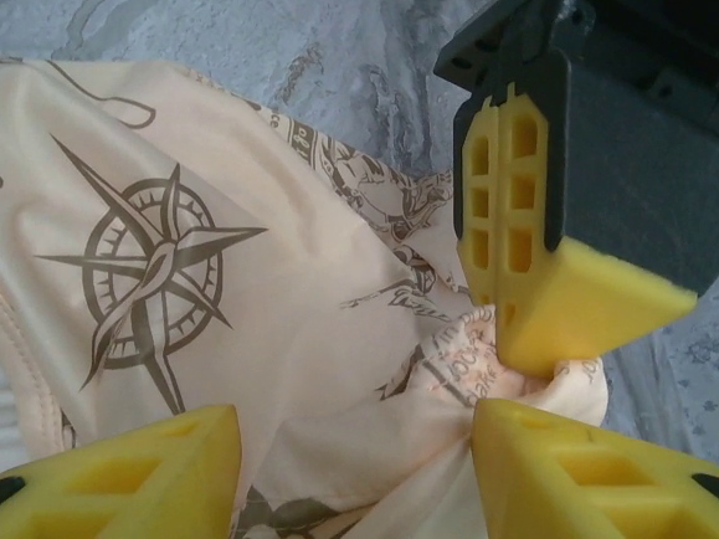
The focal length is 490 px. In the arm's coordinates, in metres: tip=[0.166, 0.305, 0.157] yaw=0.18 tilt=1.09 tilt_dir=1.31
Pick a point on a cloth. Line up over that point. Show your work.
Cloth: at (203, 266)
Going straight down, the gripper lands at: (302, 434)
Gap right in the picture: about -0.003 m
Gap up in the picture: about 0.065 m
Picture right, in the arm's axes = (cos(yaw), sin(yaw)) = (cos(0.18), sin(0.18)) = (0.984, 0.179)
Picture up, in the arm's axes = (-sin(yaw), cos(yaw)) = (-0.179, 0.984)
Move = gap right * picture right + gap up * picture up = -0.003 * (0.984, 0.179) + 0.065 * (-0.179, 0.984) = (-0.015, 0.063) m
Goal = tip + move = (0.166, 0.305) + (-0.015, 0.063) = (0.151, 0.368) m
Distance to move = sqrt((-0.015)^2 + 0.063^2) = 0.065 m
Lined up before moving (within 0.02 m)? 0.065 >= 0.02, so no
